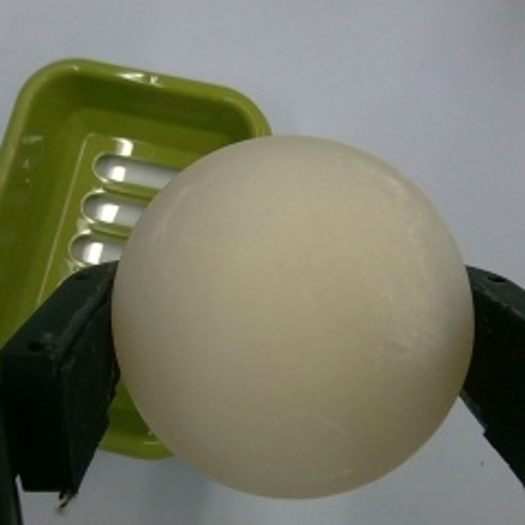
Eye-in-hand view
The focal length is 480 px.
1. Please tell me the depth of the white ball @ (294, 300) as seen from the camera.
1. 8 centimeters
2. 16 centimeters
1
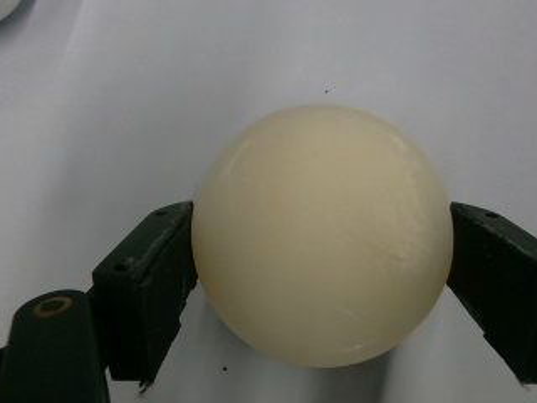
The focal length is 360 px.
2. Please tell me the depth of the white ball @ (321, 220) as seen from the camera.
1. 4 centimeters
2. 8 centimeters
2
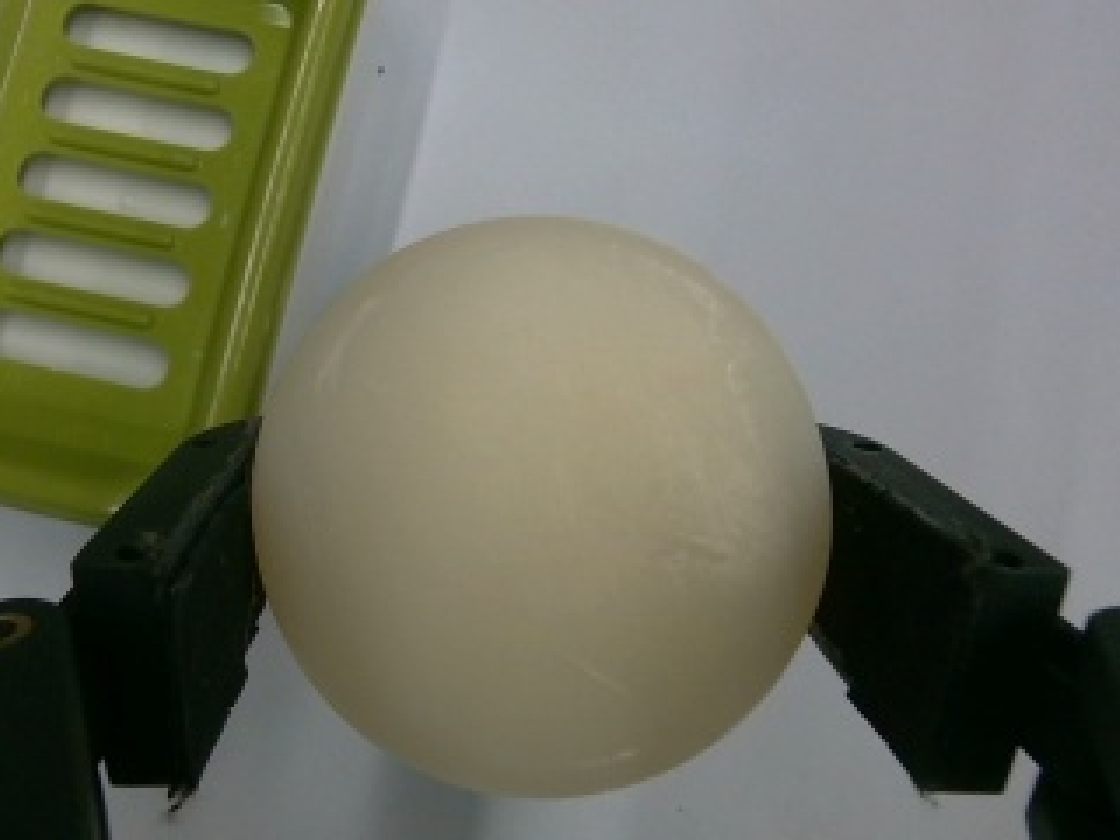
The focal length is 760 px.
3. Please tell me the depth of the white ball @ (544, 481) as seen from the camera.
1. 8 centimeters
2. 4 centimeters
1
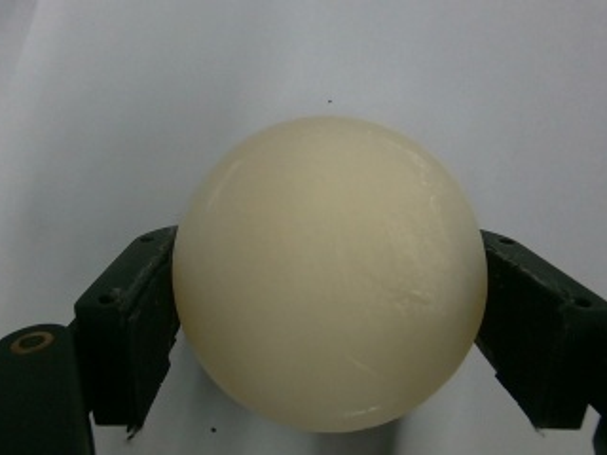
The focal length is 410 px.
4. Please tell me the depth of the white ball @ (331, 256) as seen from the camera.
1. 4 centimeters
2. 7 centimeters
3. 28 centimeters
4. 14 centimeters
2
